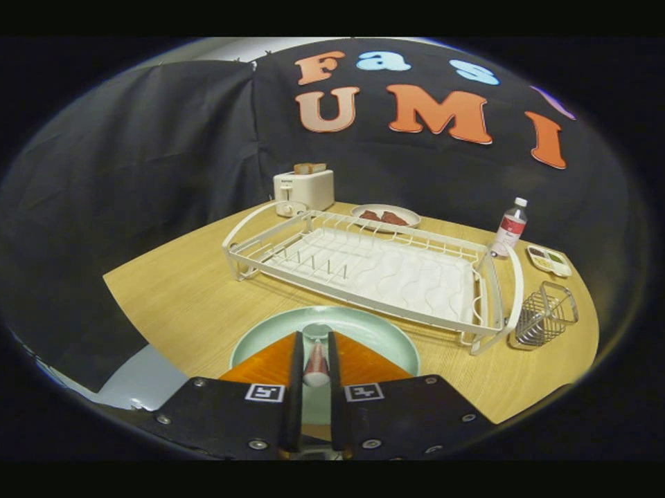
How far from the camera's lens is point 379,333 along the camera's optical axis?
26.2 centimetres

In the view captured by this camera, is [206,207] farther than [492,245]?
Yes

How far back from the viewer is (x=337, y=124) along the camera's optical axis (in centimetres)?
77.1

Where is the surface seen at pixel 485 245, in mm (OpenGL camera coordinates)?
(445, 18, -553)

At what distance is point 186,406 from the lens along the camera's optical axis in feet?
0.148

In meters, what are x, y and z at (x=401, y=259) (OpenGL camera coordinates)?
(0.144, -0.023, -0.457)

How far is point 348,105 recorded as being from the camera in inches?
27.52

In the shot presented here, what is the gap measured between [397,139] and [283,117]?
1.770ft

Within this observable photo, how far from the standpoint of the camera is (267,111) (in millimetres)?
883

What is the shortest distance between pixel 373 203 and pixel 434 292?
0.587 meters

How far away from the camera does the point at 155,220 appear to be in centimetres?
80.1

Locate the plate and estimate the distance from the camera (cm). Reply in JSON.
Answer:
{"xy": [375, 330], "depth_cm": 26.6}

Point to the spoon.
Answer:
(315, 361)

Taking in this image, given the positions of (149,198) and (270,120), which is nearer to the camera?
(149,198)

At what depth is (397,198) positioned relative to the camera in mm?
807

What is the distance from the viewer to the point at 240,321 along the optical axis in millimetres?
289

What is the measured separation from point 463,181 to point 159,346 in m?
0.901

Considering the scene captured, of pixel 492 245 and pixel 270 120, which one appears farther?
pixel 270 120

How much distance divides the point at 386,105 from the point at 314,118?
31.3 centimetres
